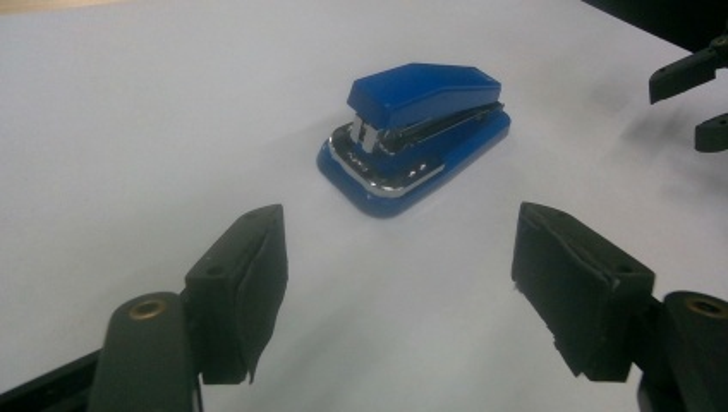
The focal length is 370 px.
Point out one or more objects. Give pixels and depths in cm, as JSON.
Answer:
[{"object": "stapler", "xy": [414, 136], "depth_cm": 19.5}]

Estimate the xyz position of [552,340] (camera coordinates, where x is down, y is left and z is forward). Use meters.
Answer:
(0.059, -0.083, 0.164)

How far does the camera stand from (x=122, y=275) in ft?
0.49

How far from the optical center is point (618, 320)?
6.8 cm

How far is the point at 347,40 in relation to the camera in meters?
0.30

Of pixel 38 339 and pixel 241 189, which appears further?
pixel 241 189

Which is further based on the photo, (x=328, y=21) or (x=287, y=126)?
(x=328, y=21)

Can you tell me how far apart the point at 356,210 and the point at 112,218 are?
11.1 centimetres

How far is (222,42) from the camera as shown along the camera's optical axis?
0.881 feet

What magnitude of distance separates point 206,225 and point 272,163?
0.164 feet

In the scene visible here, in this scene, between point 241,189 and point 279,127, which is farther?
point 279,127

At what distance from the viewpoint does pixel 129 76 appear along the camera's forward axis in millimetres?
227

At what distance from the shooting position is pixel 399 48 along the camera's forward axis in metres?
0.31

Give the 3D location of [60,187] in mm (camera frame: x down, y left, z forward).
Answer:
(-8, 139, 169)

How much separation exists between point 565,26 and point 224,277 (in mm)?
471

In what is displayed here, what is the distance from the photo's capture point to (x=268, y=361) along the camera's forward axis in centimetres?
13.8

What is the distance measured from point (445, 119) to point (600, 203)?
112mm

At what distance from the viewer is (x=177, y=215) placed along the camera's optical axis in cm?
17.1
